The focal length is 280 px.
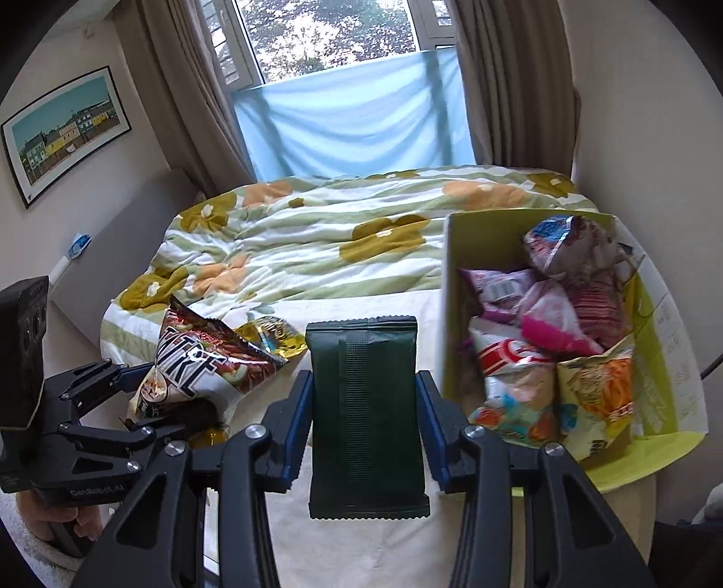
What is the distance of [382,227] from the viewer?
2.848ft

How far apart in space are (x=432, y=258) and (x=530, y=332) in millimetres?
533

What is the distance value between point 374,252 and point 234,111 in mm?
1236

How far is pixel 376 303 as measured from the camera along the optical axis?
42.7 cm

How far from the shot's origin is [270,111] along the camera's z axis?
3.922 feet

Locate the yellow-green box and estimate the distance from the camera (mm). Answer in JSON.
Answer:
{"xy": [444, 294], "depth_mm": 235}

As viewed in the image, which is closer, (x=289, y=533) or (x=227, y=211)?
(x=289, y=533)

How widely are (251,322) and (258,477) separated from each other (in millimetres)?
334

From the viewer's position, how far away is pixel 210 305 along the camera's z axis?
0.839m

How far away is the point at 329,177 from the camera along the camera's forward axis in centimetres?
134.4

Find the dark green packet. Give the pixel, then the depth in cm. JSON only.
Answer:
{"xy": [366, 416], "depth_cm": 10.3}

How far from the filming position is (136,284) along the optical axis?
2.781 ft

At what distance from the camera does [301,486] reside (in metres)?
0.258

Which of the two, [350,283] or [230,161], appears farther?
[230,161]

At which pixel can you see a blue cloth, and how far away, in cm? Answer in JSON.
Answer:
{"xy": [357, 117], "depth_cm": 121.2}

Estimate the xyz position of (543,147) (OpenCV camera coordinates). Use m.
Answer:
(0.910, -0.813, 0.995)

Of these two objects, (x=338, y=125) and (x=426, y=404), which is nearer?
(x=426, y=404)

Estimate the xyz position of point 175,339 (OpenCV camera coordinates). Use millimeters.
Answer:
(-111, 18, 136)

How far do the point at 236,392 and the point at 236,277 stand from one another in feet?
2.952

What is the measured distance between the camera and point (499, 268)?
342mm
